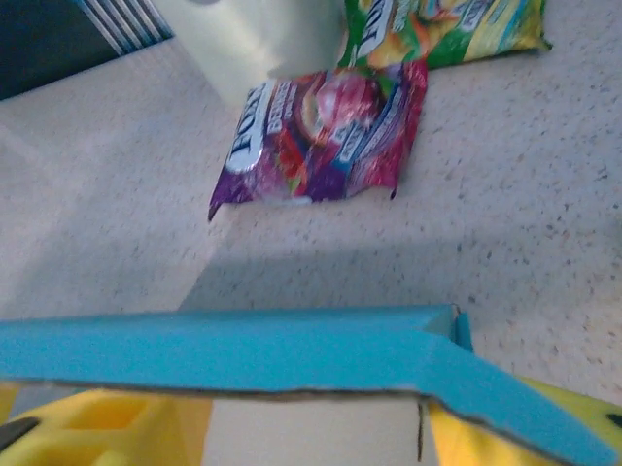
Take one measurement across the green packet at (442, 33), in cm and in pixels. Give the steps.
Real size ≈ 15.8 cm
Endpoints: (349, 33), (542, 33)
Apparent size = 542 - 349 = 193 px
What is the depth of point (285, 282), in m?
0.25
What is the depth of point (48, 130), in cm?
51.3
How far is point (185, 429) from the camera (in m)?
0.08
